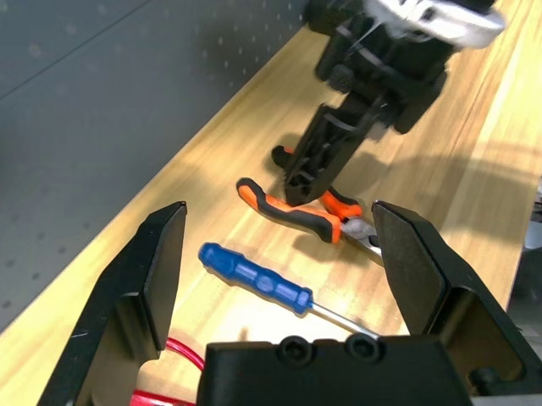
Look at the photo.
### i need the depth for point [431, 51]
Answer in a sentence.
From where the picture was taken, point [431, 51] is about 15.0 cm away.

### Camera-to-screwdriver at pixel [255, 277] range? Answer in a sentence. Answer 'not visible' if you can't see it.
From where the picture was taken, the screwdriver at pixel [255, 277] is about 25.4 cm away.

